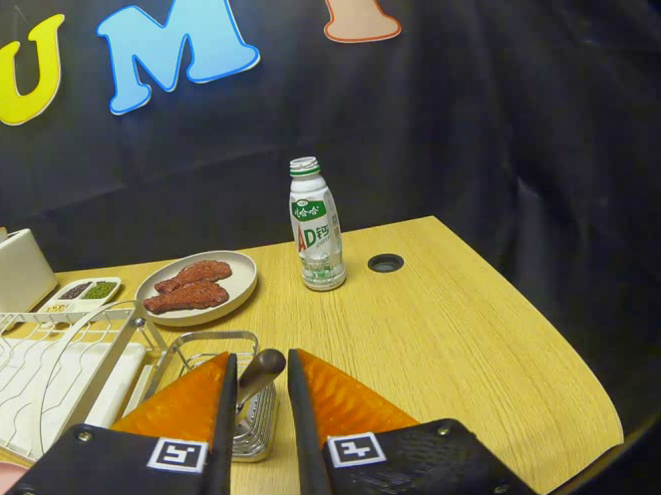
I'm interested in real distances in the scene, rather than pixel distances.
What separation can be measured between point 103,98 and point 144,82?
103 mm

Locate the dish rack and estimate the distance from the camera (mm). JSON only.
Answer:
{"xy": [21, 370], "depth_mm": 263}

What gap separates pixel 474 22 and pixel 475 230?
548 millimetres

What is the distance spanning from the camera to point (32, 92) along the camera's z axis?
1.383 ft

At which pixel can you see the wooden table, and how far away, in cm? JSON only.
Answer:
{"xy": [460, 345], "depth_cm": 30.3}

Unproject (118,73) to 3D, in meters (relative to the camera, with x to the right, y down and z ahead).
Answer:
(-0.404, -0.403, 0.458)

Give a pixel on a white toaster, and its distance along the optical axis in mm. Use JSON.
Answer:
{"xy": [2, 271], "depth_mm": 365}

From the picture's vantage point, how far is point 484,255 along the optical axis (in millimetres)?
746

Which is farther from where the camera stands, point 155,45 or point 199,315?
point 155,45

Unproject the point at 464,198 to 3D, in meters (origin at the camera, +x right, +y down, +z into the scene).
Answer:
(0.299, -0.115, 0.672)

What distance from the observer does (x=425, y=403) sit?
24.0cm

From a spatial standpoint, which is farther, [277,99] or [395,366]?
[277,99]

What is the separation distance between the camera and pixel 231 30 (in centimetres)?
45.3

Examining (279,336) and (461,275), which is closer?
(279,336)

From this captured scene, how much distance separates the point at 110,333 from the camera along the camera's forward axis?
0.374 m

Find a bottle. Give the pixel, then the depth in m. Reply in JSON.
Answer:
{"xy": [316, 225], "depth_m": 0.404}

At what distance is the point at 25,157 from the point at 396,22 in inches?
35.37

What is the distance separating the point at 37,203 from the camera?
535 mm

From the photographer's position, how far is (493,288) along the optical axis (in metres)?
0.386

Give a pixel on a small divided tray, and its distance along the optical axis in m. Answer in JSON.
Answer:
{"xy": [83, 293], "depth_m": 0.478}

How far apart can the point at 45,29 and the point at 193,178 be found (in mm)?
610

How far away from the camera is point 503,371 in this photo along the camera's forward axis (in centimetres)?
25.2

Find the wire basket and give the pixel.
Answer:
(255, 430)
